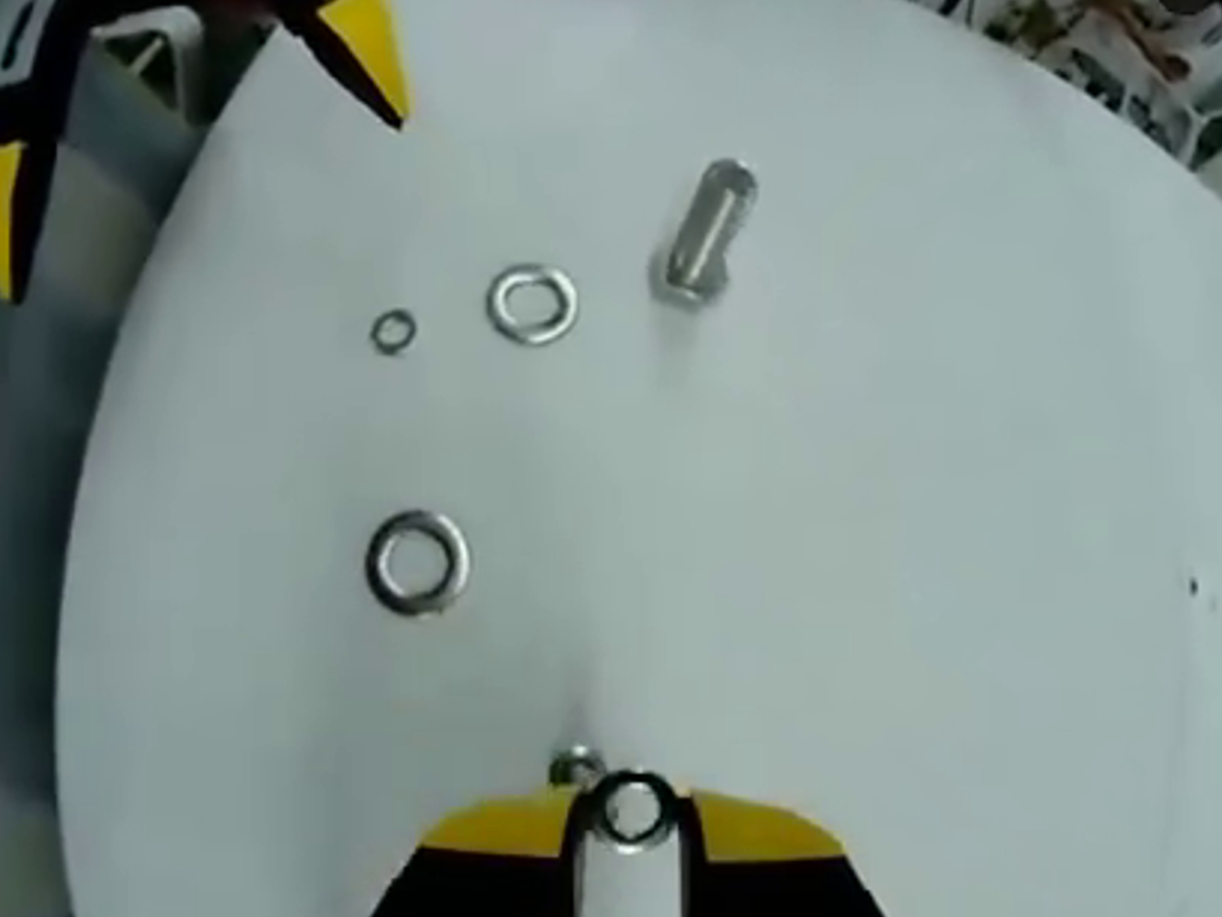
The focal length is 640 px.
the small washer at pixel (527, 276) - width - 3.4 centimetres
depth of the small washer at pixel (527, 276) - 23.7 centimetres
